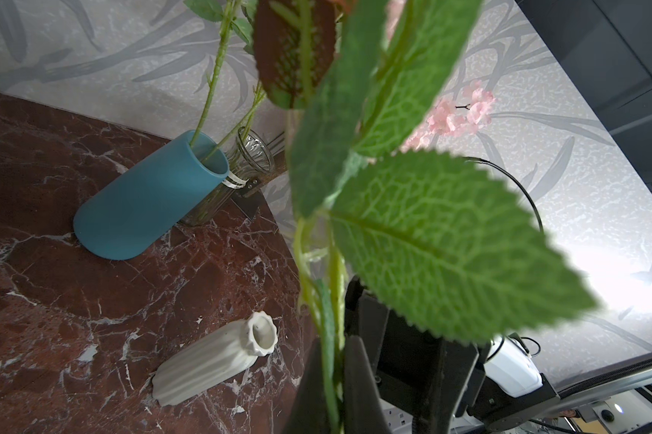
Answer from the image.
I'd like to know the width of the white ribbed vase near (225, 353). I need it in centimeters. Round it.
Maybe 6 cm.
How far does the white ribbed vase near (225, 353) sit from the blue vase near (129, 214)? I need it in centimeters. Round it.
Around 21 cm.
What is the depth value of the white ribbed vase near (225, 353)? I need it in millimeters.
Roughly 310 mm from the viewpoint.
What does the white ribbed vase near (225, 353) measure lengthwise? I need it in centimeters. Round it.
I'd guess 19 cm.
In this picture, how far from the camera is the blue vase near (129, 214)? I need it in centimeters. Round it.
Roughly 34 cm from the viewpoint.
